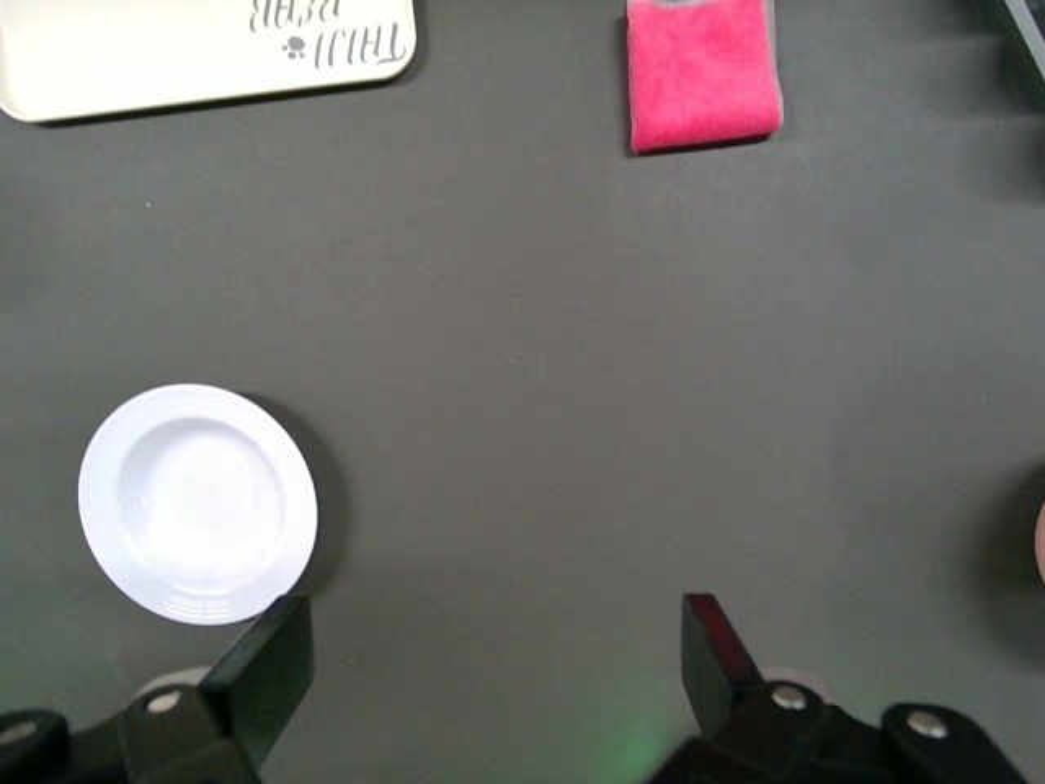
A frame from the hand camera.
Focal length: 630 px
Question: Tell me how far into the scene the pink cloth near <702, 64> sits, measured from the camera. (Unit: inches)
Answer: 19.7 in.

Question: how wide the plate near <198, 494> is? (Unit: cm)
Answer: 22.1 cm.

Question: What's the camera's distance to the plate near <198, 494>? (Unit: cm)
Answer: 58.5 cm.

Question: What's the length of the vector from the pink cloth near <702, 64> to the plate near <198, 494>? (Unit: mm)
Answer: 577 mm.

